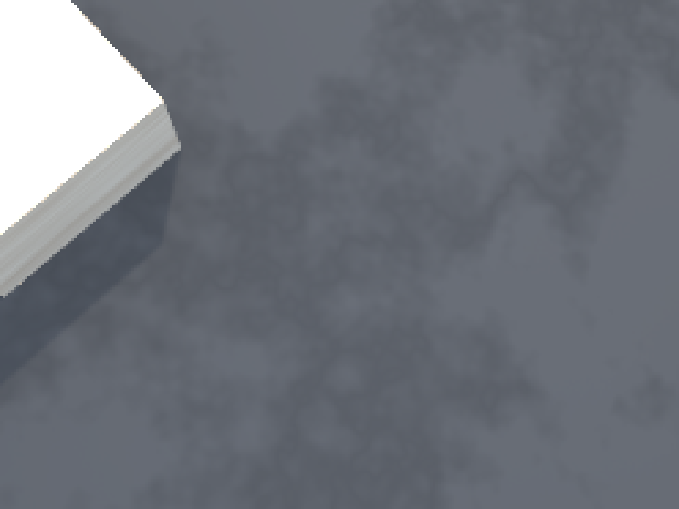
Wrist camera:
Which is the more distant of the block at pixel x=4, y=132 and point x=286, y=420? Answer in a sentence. Between the block at pixel x=4, y=132 and point x=286, y=420, the greater distance from the camera belongs to point x=286, y=420.
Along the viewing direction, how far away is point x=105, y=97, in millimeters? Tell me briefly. Point x=105, y=97 lies at roughly 138 millimeters from the camera.
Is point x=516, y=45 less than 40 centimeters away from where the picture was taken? yes
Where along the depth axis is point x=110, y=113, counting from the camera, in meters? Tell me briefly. The z-distance from the camera to point x=110, y=113 is 0.14 meters.
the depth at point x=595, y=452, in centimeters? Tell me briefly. Point x=595, y=452 sits 16 centimeters from the camera.
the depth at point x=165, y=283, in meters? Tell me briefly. Measured from the camera, point x=165, y=283 is 0.16 meters away.
